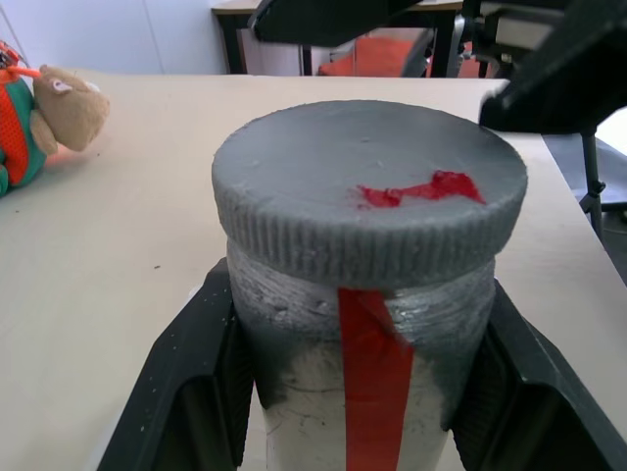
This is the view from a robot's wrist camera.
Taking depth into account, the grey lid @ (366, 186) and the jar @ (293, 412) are 4.2 cm apart.
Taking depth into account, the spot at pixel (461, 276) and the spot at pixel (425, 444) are 3.5 cm apart.
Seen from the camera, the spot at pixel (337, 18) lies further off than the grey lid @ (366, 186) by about 4.6 cm.
